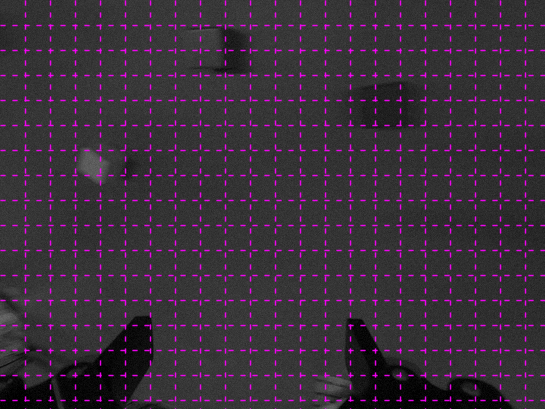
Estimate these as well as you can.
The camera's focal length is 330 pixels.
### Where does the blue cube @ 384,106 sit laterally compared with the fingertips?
It comes to 0.144 metres to the right.

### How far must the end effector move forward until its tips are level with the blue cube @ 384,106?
Estimated 0.246 metres.

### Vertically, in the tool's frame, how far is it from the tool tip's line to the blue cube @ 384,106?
0.151 metres up in the wrist view.

